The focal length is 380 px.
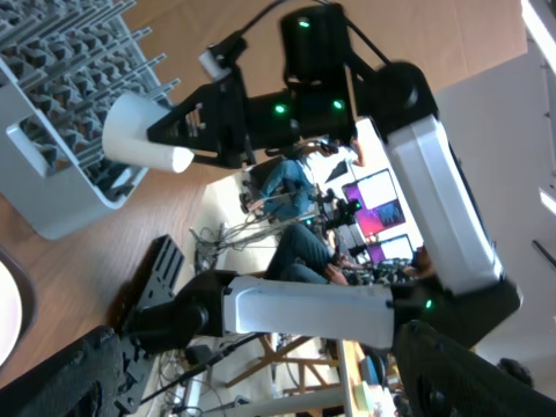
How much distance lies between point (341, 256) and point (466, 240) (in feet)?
7.347

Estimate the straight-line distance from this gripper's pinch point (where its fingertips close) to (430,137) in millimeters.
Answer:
325

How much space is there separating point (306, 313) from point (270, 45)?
23.98 inches

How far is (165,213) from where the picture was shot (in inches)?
28.22

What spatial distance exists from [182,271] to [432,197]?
0.511 metres

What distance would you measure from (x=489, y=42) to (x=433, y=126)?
615 millimetres

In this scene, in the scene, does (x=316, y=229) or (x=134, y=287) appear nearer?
(x=134, y=287)

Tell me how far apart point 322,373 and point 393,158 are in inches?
86.92

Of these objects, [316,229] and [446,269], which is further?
[316,229]

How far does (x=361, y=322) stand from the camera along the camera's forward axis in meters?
0.428

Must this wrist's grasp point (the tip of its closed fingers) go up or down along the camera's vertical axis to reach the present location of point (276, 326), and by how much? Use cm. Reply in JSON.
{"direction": "down", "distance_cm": 10.7}

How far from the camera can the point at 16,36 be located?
0.449m

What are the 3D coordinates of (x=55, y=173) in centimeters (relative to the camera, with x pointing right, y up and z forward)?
(-24.1, 3.8, 39.0)

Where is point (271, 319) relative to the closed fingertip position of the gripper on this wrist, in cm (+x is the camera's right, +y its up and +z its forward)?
(-0.1, -9.8, 35.5)

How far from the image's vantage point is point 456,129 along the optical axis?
3.602 m

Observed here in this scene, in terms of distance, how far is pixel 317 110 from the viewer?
38.0cm

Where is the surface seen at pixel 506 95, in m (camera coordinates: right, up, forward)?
(2.046, 1.013, 3.472)

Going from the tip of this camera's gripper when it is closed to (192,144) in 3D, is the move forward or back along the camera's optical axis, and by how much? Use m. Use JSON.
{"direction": "forward", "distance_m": 0.272}

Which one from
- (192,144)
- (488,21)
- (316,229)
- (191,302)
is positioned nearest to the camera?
(192,144)

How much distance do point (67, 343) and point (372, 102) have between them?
1.381ft

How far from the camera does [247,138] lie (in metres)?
0.372

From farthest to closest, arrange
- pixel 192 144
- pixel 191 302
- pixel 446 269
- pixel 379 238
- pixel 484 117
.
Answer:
1. pixel 484 117
2. pixel 379 238
3. pixel 191 302
4. pixel 446 269
5. pixel 192 144

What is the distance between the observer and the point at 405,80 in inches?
13.85

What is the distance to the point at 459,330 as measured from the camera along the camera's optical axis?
0.395 meters

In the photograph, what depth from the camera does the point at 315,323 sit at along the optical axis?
44.2cm

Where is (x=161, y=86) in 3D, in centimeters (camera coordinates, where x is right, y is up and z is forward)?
(-23.5, 24.6, 74.5)

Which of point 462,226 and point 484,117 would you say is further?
point 484,117
